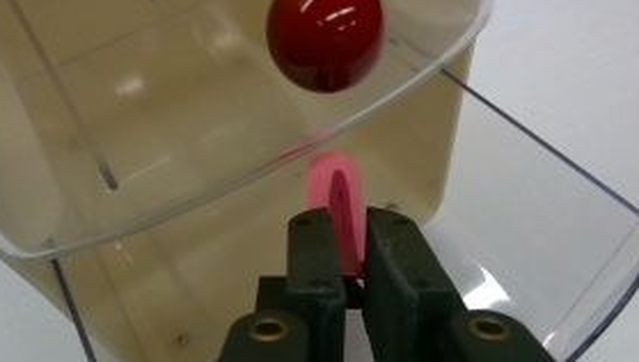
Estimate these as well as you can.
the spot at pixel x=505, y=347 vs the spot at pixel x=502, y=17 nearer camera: spot at pixel x=505, y=347
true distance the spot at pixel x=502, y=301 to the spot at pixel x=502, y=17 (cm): 19.0
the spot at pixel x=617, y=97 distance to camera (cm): 25.6
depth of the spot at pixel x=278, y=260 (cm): 19.1
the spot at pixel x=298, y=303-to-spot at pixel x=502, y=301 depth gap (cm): 11.3
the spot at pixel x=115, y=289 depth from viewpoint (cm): 18.3
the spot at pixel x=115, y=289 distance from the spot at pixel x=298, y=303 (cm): 13.2
